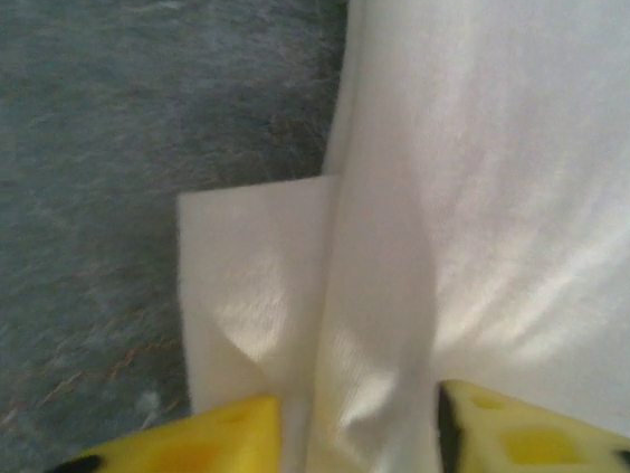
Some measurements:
### Along the gripper's pointing direction, how far is the fingertip plane from the white cloth at column 522, row 251 in mm?
Approx. 31 mm

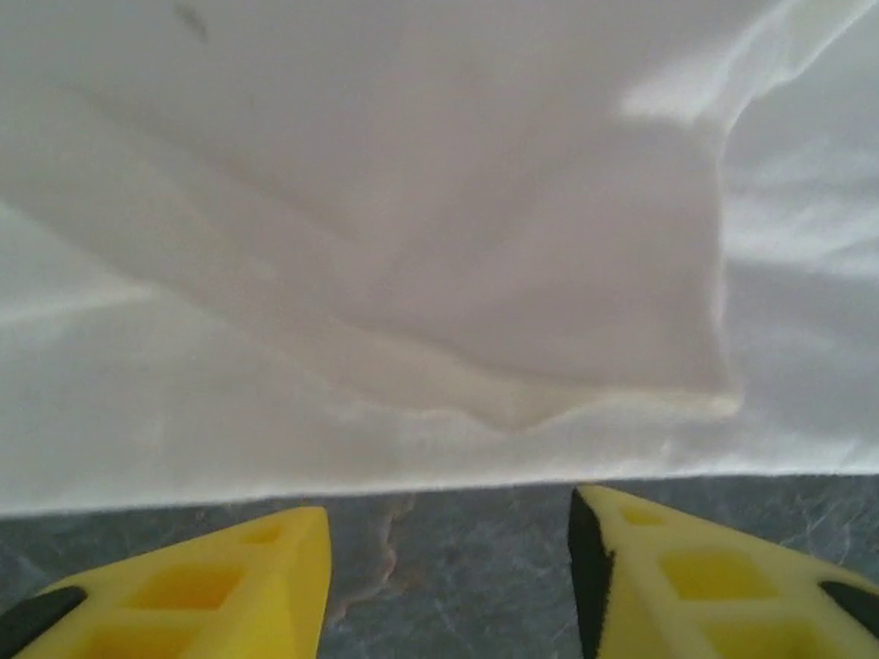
### Along the gripper's pointing direction, how far is the fingertip plane from the white cloth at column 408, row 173 in mm?
Approx. 52 mm

